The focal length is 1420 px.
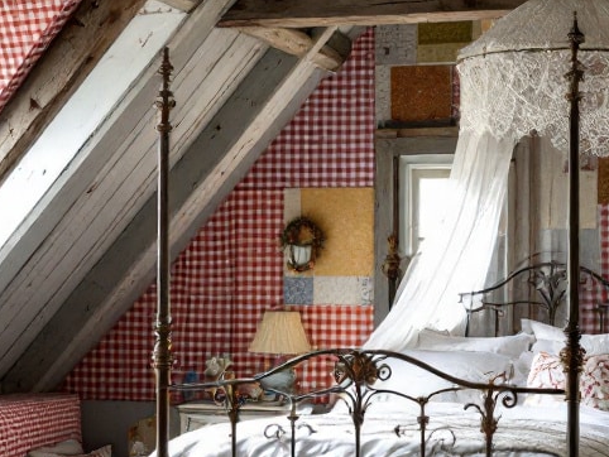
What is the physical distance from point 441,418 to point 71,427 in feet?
8.90

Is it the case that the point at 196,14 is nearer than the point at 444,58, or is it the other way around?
the point at 196,14

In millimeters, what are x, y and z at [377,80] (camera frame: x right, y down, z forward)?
(387, -790, 7547)

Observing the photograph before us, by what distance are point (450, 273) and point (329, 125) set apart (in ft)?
5.21

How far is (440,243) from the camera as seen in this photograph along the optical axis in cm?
637

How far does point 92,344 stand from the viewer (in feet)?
26.3

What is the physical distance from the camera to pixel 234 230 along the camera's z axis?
7.85 m

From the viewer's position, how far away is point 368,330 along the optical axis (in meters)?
7.54

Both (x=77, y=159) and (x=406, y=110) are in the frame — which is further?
(x=406, y=110)

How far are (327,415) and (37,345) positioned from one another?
250cm

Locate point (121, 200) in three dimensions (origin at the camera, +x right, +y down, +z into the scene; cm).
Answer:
(-89, -14, 695)

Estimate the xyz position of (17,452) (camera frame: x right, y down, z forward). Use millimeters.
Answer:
(-1413, 1104, 7017)

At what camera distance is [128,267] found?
7341mm

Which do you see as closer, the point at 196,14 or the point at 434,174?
the point at 196,14

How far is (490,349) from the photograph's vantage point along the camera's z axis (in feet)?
22.0

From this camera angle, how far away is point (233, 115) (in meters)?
6.96

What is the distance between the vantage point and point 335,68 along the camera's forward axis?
7.54 m

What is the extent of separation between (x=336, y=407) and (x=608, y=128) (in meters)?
1.82

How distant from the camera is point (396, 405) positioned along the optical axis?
6.10 meters

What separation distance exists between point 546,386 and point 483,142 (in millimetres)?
1136

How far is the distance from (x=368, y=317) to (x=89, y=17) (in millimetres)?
2813
